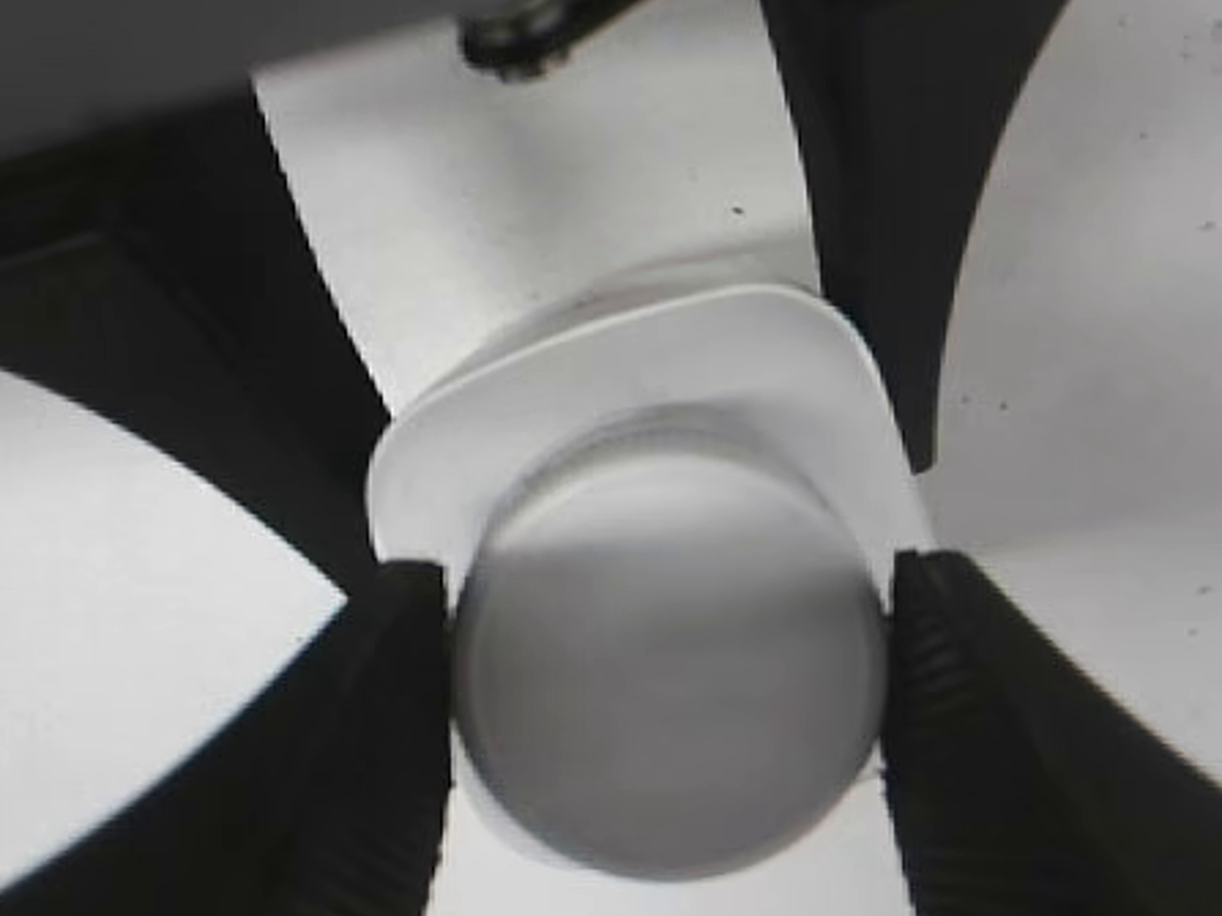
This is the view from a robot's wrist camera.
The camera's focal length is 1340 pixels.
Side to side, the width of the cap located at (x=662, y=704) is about 4 cm.
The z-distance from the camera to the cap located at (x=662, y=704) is 12 cm.
